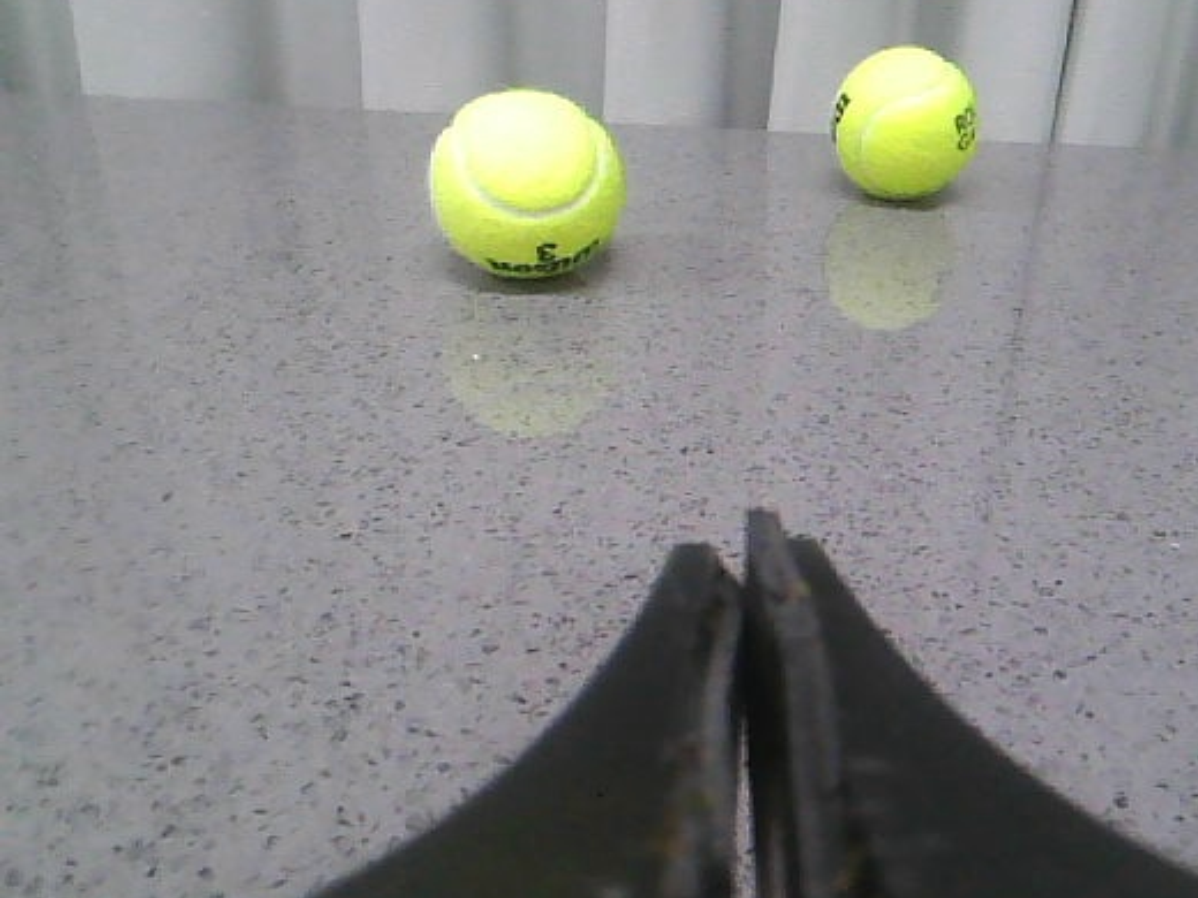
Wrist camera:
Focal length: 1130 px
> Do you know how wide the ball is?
About 0.067 m.
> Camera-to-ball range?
The depth is 0.375 m.
